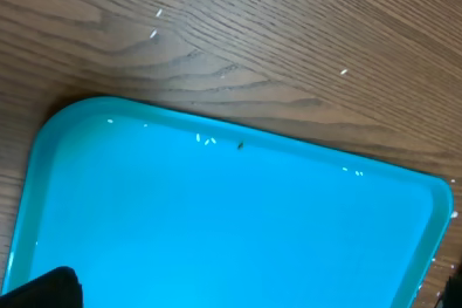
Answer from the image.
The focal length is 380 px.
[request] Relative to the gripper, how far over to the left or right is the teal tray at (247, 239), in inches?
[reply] To be in line with the teal tray at (247, 239), the fingertips should slide 0.6 inches to the left.
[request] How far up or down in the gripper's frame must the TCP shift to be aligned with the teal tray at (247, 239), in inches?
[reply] The up/down move of the end effector in its own frame that lines it up with the teal tray at (247, 239) is 5.8 inches down.
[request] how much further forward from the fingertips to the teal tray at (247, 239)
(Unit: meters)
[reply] The forward offset of the teal tray at (247, 239) from the gripper's fingertips along the gripper's axis is 0.203 meters.
